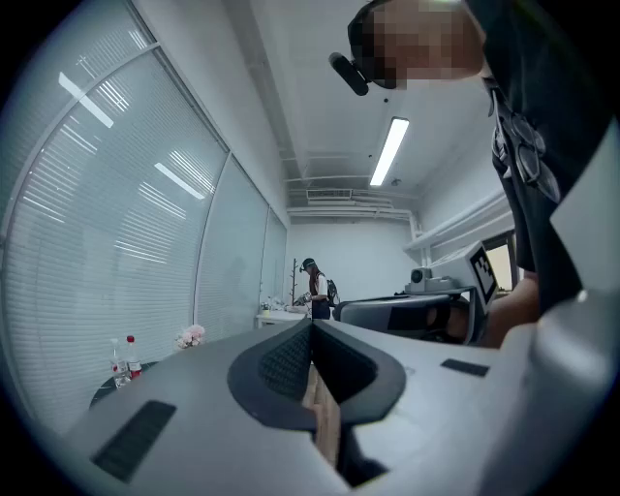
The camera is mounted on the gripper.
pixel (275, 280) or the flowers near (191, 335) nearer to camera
flowers near (191, 335)
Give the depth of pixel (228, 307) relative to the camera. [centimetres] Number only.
122
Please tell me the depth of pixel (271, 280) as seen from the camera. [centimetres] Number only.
232
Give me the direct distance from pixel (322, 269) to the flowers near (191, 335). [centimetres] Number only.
273
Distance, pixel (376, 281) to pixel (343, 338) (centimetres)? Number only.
328
